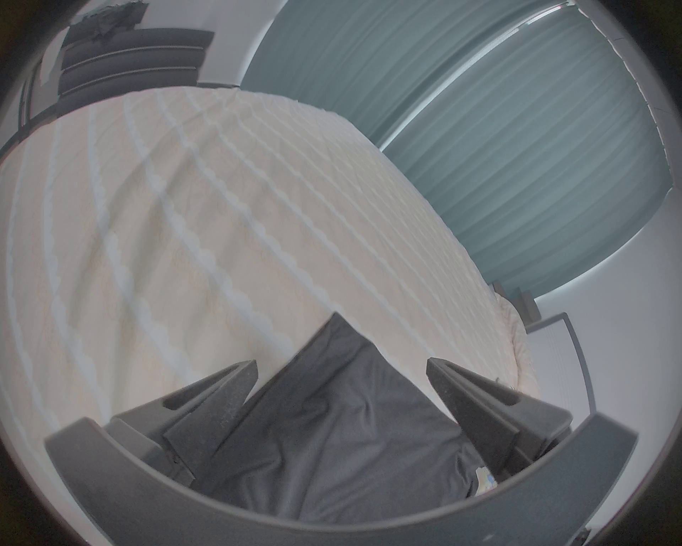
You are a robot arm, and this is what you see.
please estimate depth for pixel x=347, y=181 around 0.419 meters
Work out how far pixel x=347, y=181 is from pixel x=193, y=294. around 0.399 meters
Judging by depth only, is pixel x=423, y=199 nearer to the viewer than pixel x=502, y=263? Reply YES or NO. YES
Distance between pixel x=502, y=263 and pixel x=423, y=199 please around 0.967 meters
